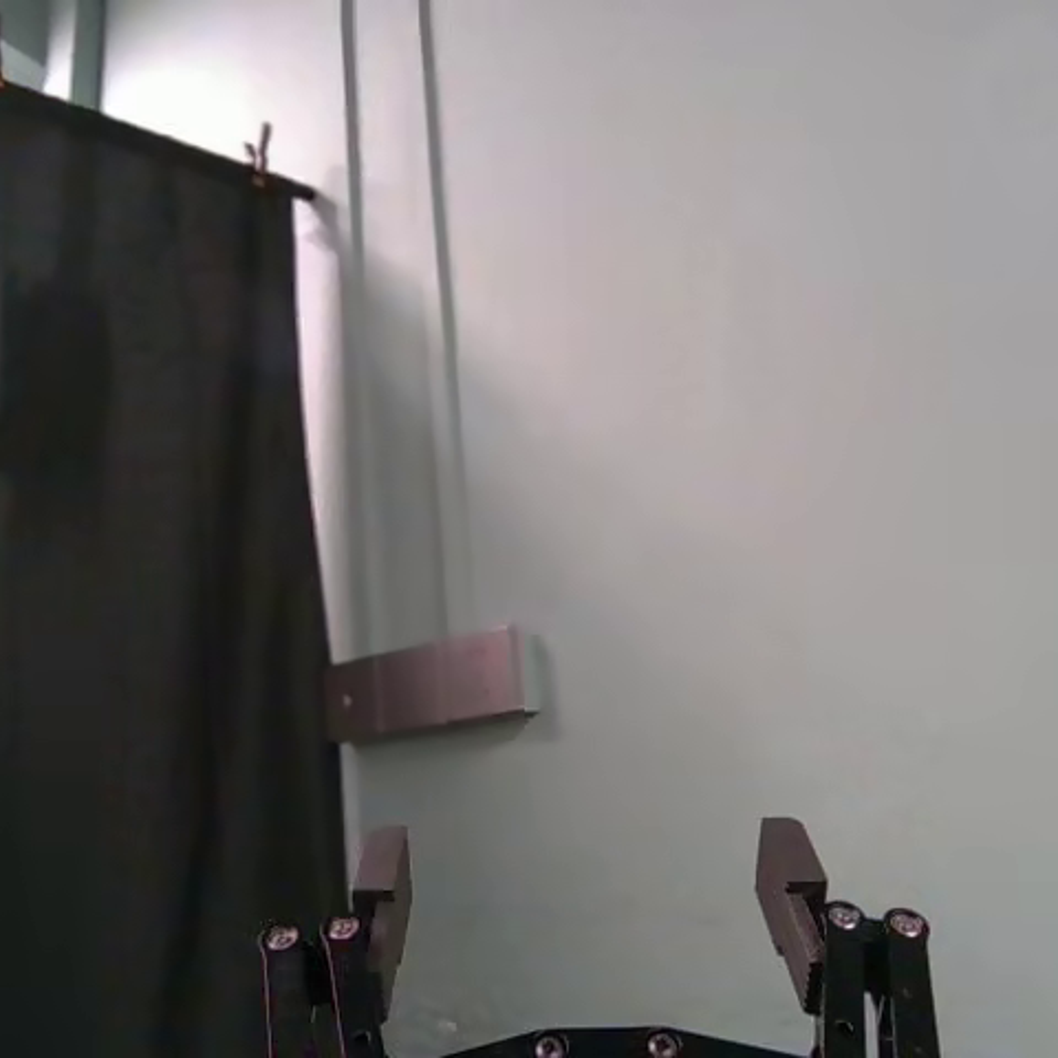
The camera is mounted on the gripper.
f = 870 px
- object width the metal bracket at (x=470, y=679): 9cm.
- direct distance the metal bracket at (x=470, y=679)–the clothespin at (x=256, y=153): 77cm.
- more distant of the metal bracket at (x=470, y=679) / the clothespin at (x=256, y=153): The clothespin.
